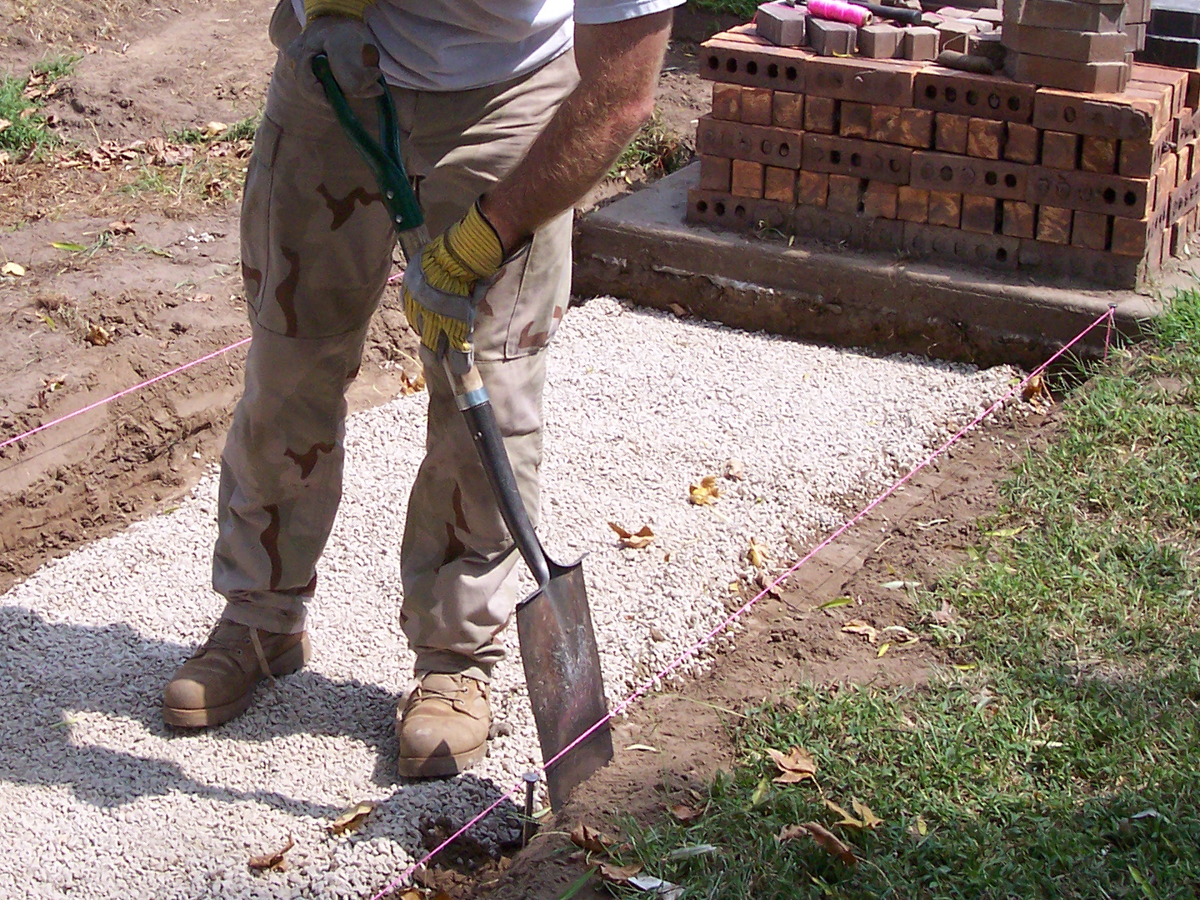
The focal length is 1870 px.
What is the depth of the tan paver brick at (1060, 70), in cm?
505.9
